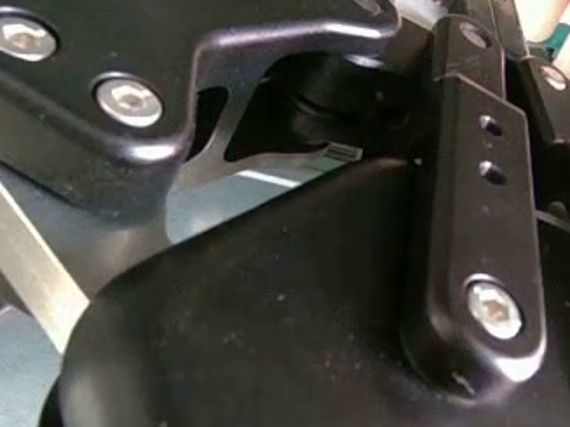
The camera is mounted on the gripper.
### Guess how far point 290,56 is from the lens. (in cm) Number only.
10.2

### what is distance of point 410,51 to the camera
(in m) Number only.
0.108

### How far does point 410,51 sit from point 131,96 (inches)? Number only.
2.0

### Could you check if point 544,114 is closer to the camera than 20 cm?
Yes.

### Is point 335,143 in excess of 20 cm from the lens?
No.

